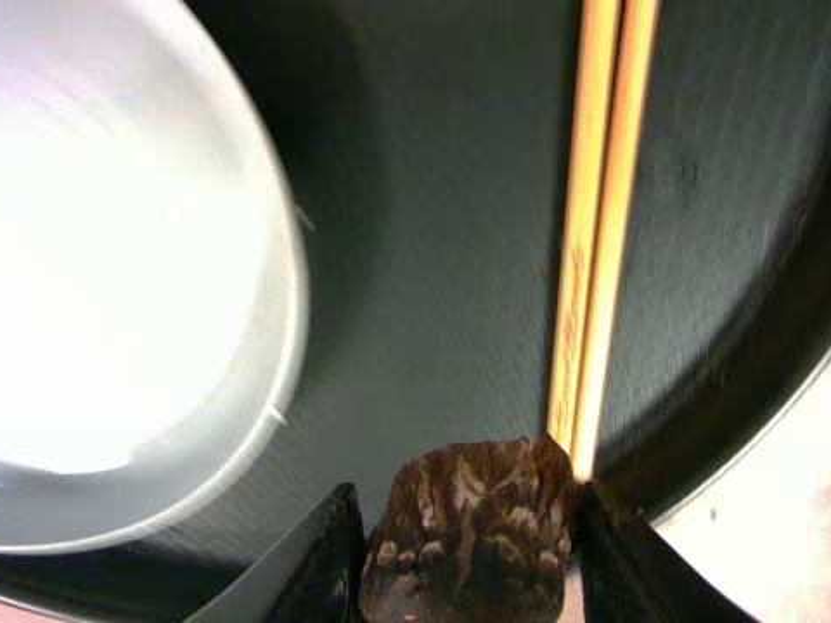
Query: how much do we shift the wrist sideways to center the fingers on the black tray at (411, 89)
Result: left: 16 mm
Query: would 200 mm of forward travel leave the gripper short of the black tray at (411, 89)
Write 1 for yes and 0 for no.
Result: 0
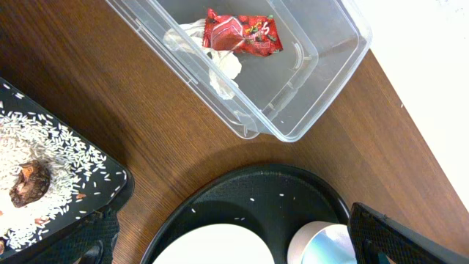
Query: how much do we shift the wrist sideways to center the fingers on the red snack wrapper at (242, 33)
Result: right: 9 mm
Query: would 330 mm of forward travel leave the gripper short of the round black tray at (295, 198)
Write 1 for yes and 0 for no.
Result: 0
